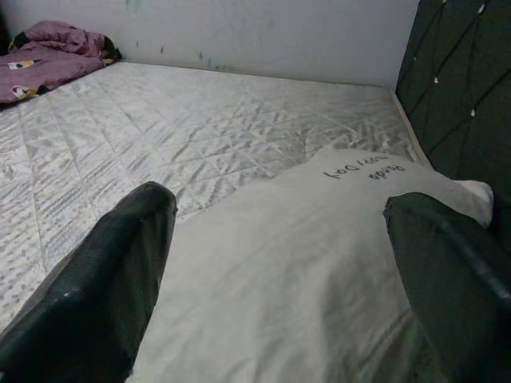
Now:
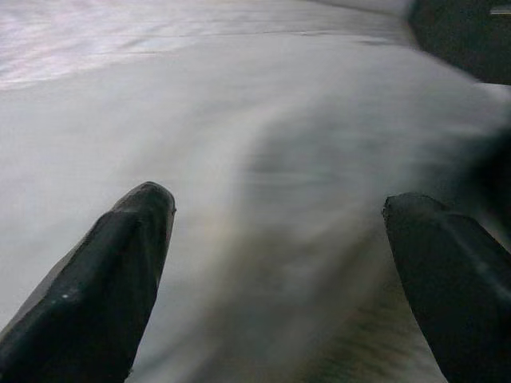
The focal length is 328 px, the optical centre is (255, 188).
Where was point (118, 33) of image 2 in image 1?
[165, 147]
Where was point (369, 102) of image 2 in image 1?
[384, 250]
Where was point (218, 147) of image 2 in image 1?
[308, 313]
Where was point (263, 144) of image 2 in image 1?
[330, 305]
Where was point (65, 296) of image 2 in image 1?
on the gripper
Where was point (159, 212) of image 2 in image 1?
on the gripper
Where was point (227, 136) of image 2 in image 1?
[310, 303]
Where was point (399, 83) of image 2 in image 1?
hidden
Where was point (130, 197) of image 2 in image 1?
on the gripper
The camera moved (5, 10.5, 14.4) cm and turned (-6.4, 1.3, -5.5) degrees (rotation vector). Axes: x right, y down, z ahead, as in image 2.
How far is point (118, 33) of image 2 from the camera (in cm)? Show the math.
In image 1: (165, 147)
Lens distortion: small
Without the rotation = (165, 147) rotated by (6.4, -1.3, 5.5) degrees = (161, 100)
Shift in y = 100 - 33 = 67 px
Pixels from centre = 100 - 188 = -88 px
Depth = (focal length · move down - pixels from centre · move ahead) / shift = (328 · 10.5 - (-88) · 14.4) / 67 = (3444 - (-1267.2)) / 67 = 4711.2 / 67 = 70.3 cm
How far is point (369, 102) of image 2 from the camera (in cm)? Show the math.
In image 1: (384, 250)
Lens distortion: small
Without the rotation = (384, 250) rotated by (6.4, -1.3, 5.5) degrees = (369, 224)
Shift in y = 224 - 102 = 122 px
Pixels from centre = 224 - 188 = 36 px
Depth = (focal length · move down - pixels from centre · move ahead) / shift = (328 · 10.5 - 36 · 14.4) / 122 = (3444 - 518.4) / 122 = 2925.6 / 122 = 24.0 cm
